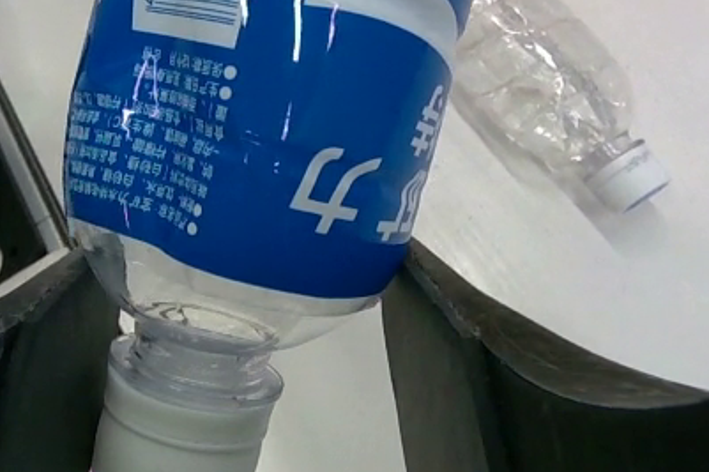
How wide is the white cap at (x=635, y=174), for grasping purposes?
1.2 in
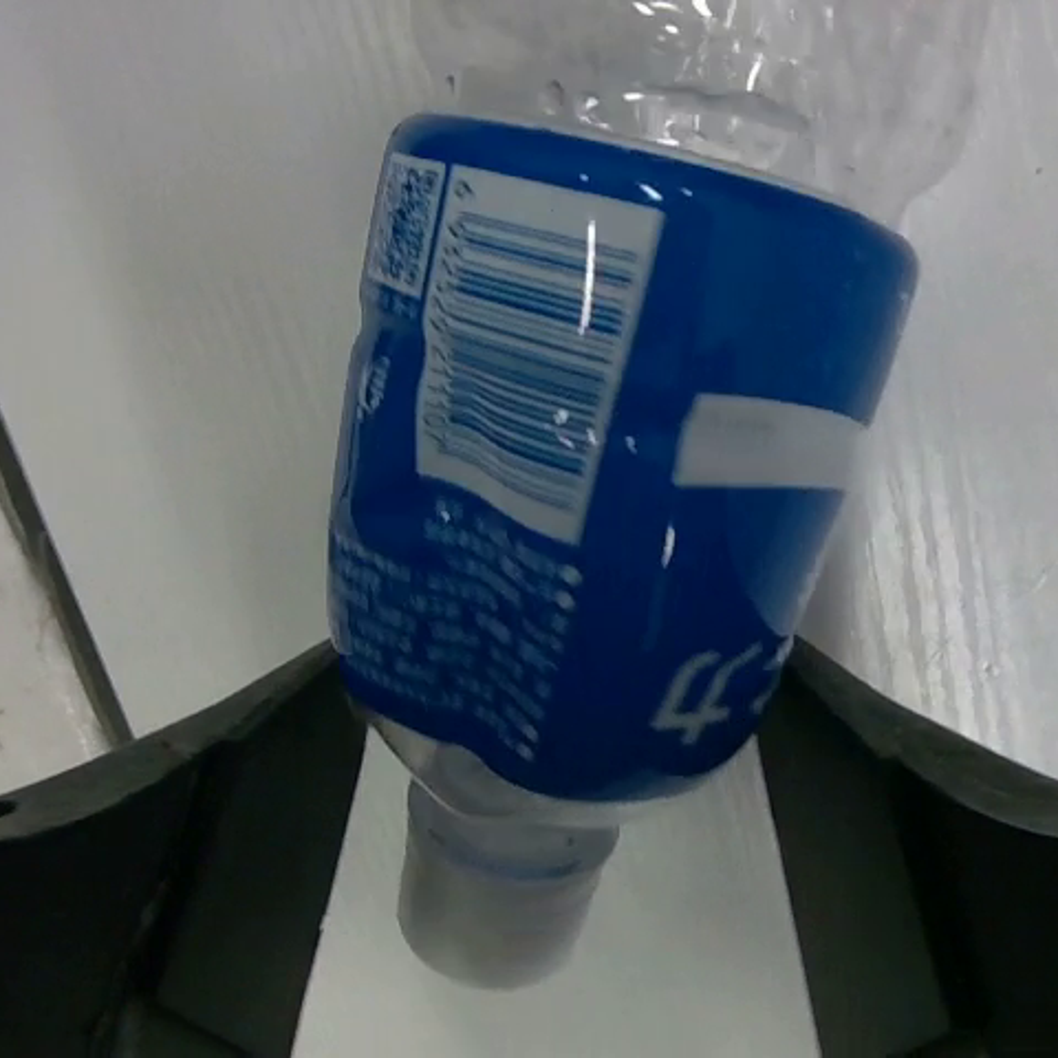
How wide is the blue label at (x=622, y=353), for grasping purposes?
2.3 in
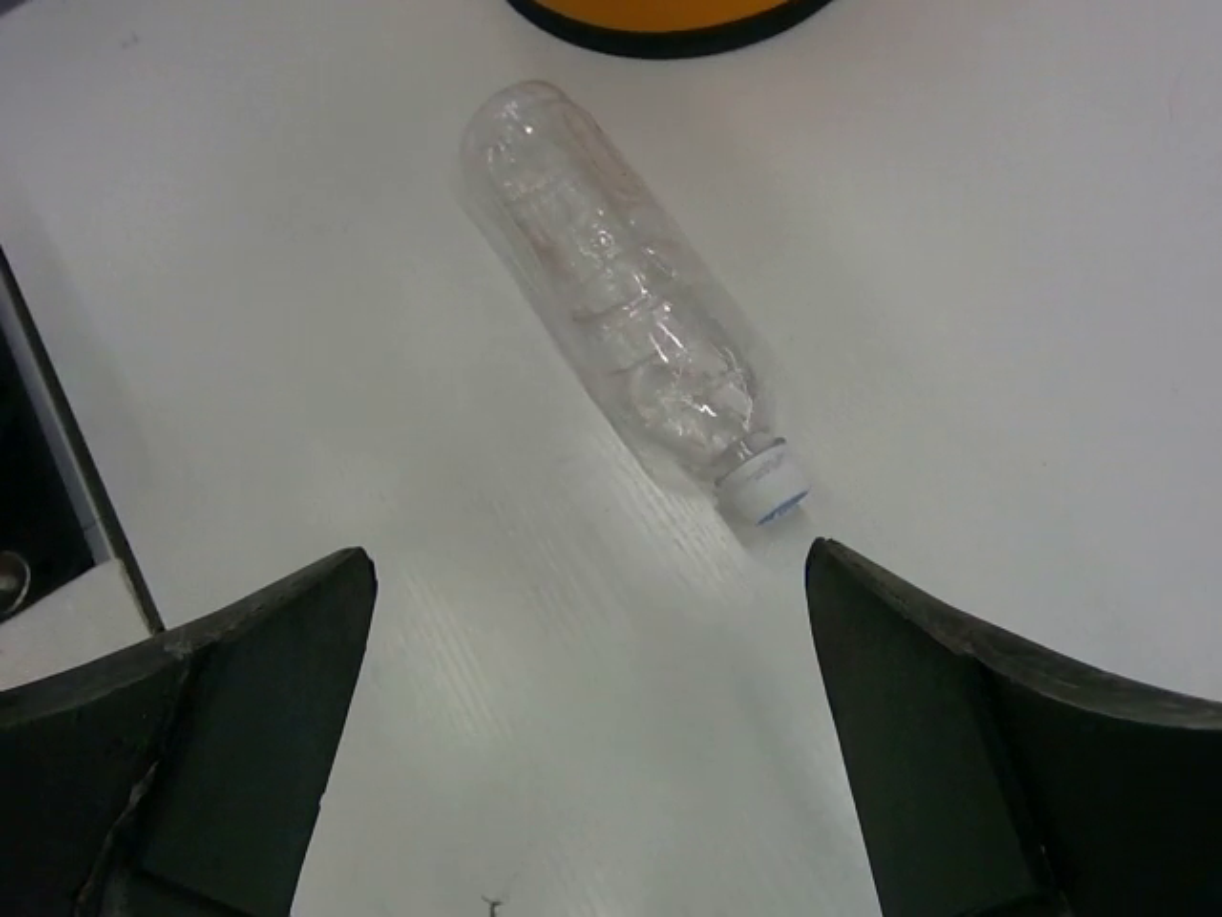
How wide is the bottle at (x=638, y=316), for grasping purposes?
3.0 in
